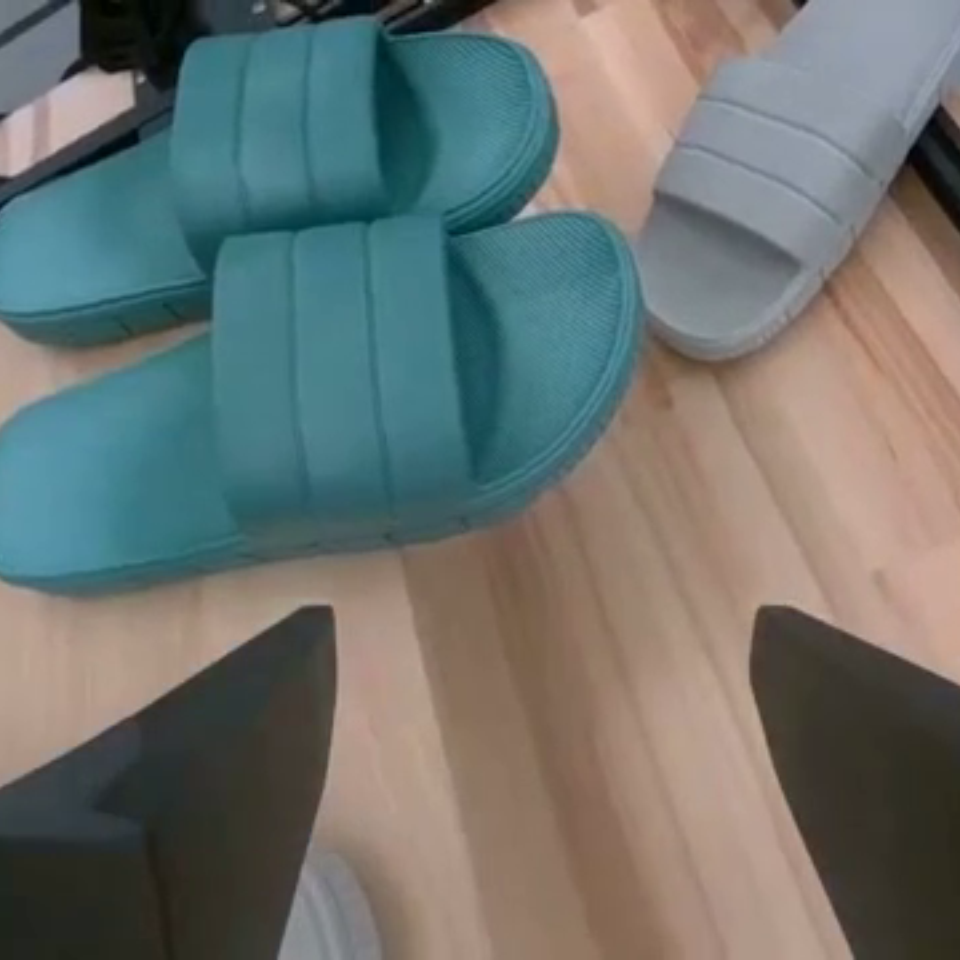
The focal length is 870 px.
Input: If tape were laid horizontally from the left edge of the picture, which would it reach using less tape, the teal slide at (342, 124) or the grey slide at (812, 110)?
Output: the teal slide
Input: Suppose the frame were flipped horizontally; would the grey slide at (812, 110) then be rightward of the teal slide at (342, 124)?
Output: no
